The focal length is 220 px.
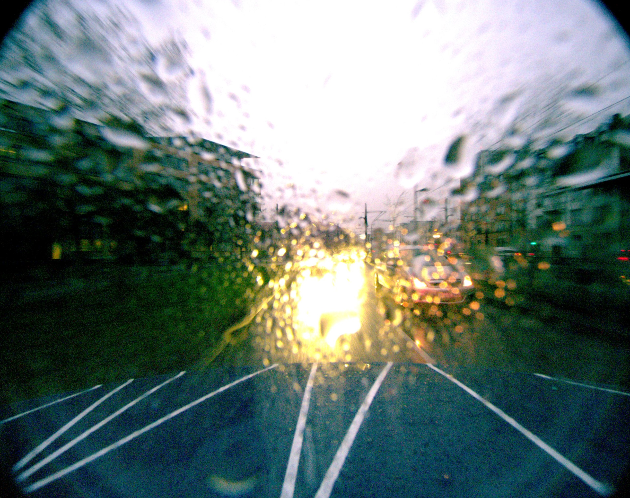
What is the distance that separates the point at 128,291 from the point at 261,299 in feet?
15.9

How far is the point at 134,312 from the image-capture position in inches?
223

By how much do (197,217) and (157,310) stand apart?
3876 centimetres

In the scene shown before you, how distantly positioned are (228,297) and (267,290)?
1.66 m

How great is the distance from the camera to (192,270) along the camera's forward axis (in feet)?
54.3

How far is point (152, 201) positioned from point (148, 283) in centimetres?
1447

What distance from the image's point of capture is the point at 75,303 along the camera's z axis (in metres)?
6.14

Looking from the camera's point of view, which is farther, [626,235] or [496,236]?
[496,236]

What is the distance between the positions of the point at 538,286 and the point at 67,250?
146 ft

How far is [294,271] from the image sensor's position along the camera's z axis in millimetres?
15405

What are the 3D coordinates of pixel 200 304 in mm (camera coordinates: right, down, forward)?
(-3319, 1516, 6333)

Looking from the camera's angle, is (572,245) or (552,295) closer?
(552,295)

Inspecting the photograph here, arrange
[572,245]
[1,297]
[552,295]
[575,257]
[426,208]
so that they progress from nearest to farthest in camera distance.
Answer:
[552,295]
[1,297]
[575,257]
[426,208]
[572,245]

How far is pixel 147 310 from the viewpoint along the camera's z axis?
19.0ft

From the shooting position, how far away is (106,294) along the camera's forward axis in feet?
24.5

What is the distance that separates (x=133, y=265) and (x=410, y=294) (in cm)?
2173

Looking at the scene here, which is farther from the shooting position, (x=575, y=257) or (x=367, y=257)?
(x=367, y=257)

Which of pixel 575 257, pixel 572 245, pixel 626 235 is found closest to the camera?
pixel 626 235

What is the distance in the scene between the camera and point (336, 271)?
628 inches

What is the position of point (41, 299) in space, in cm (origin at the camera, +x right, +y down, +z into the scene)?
(-846, 149, 682)

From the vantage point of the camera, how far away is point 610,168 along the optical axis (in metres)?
28.5

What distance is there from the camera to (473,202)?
178 feet

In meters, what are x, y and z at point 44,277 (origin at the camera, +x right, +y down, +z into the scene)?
(-12.31, 1.17, 10.02)
